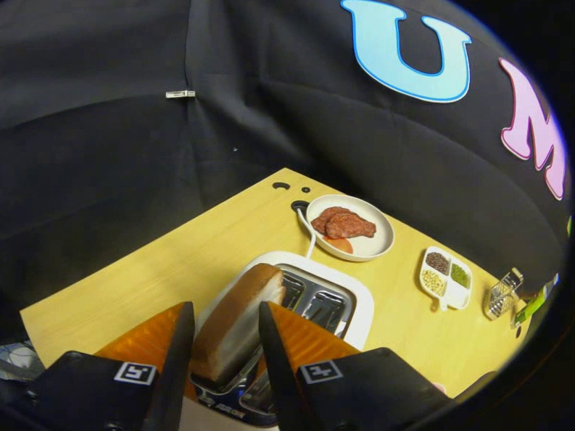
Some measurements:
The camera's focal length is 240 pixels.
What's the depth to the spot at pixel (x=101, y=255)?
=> 58.2 centimeters
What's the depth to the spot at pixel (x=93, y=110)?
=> 38.3 centimeters
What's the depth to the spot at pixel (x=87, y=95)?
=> 34.8 centimeters
